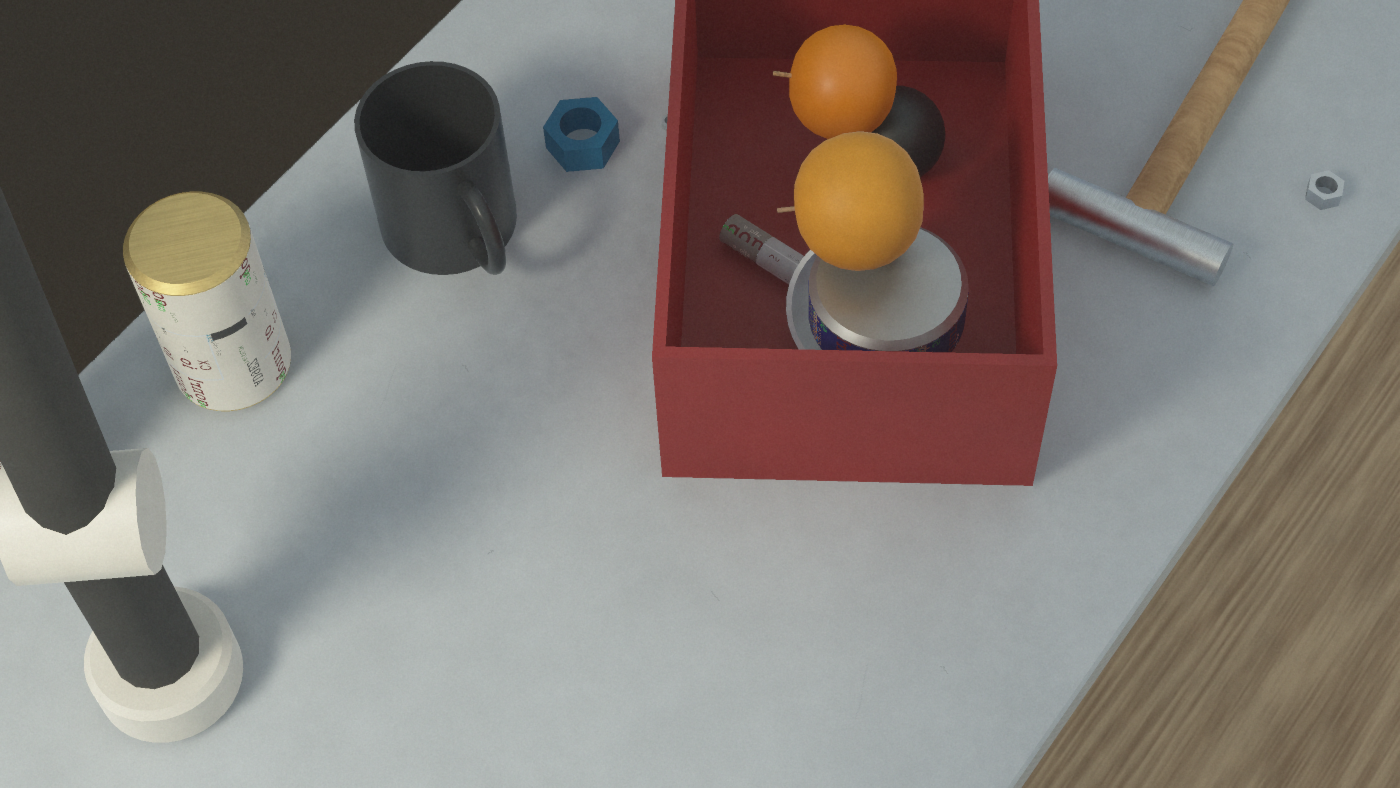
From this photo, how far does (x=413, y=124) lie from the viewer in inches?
49.92

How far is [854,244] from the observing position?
112.6 cm

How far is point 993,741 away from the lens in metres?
1.11

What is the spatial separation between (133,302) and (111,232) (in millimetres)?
90

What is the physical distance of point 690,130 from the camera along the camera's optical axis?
1.28 meters

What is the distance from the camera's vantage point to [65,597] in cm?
116.5

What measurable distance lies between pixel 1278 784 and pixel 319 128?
993 millimetres

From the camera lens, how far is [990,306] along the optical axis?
124.3 cm

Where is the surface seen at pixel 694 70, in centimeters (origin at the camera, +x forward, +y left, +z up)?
(131.1, 0.3, 19.3)

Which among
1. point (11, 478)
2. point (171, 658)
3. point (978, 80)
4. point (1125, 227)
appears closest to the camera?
point (11, 478)

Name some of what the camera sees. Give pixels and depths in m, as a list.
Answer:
- hammer (1173,162): 1.265 m

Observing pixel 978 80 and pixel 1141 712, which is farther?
pixel 1141 712

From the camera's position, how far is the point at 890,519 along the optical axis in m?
1.18

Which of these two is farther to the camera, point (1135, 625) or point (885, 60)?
point (1135, 625)

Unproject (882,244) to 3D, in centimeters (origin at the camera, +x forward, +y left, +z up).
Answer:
(112.7, -9.3, 7.7)

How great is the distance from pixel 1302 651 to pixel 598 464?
956mm

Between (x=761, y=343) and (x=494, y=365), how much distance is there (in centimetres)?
15.0

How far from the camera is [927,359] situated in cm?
108.7
